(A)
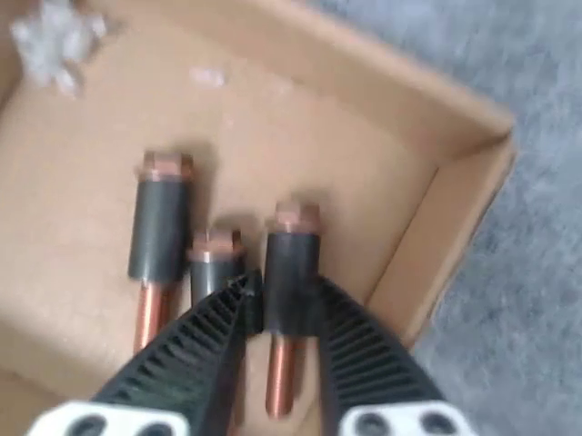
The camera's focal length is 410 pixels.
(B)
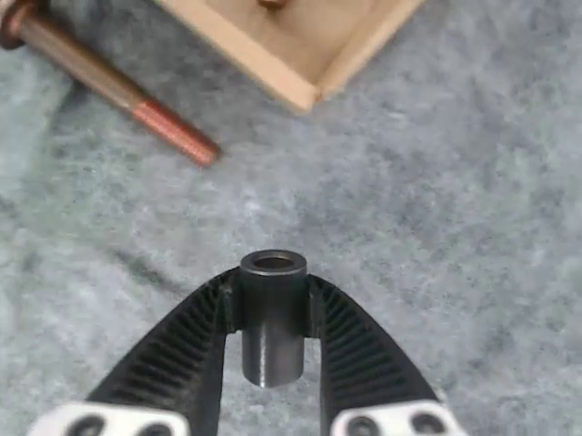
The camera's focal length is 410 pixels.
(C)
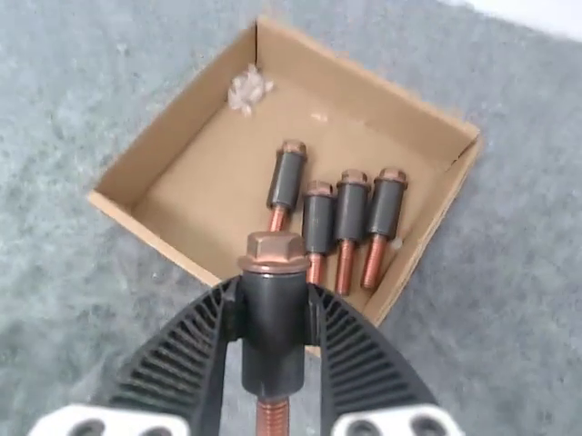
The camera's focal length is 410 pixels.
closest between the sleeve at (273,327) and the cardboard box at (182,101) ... The sleeve
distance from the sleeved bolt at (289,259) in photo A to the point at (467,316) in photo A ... 82 mm
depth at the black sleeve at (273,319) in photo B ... 115 mm
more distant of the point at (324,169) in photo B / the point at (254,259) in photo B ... The point at (324,169) in photo B
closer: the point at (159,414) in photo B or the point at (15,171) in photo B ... The point at (159,414) in photo B
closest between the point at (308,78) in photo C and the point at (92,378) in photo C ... The point at (92,378) in photo C
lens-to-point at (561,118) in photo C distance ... 286 mm
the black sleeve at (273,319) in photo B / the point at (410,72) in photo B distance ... 95 mm
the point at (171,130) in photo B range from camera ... 133 mm
